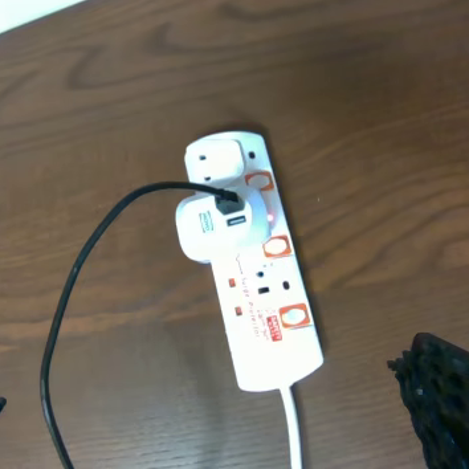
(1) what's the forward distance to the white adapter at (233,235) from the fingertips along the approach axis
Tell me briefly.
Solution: 21.1 cm.
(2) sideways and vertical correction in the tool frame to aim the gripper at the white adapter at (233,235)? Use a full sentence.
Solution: The gripper should go 4.3 cm to the right and 6.3 cm down.
